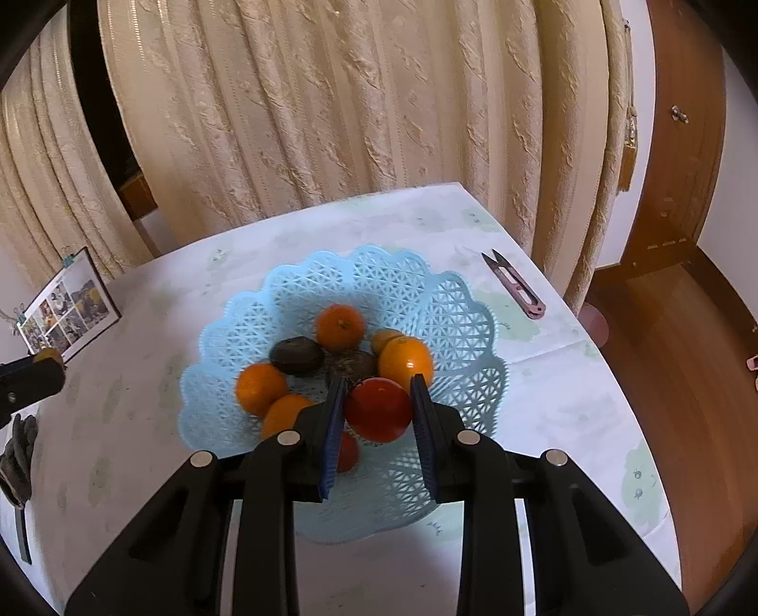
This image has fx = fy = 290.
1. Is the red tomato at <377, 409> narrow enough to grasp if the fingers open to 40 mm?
Yep.
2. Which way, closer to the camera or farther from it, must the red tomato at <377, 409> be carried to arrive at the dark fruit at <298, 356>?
Farther.
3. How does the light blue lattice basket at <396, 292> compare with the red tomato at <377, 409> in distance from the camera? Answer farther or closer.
Farther.
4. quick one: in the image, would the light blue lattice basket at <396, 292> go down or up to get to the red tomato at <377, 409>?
Down.
